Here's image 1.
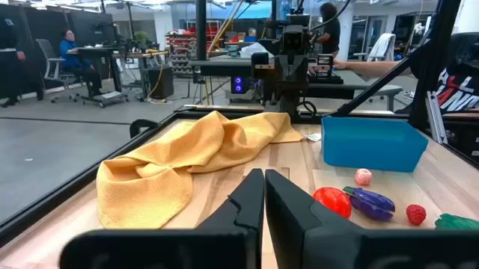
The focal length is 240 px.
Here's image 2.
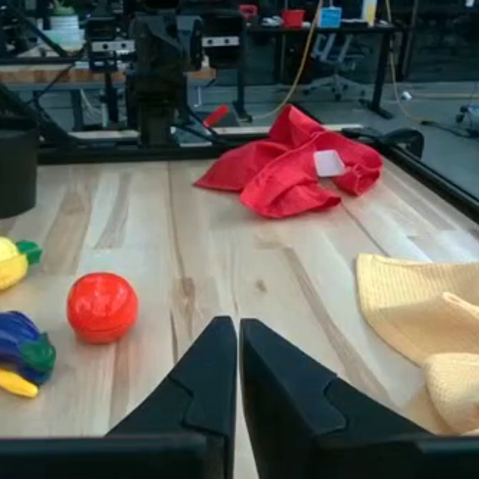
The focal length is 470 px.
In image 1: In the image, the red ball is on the right.
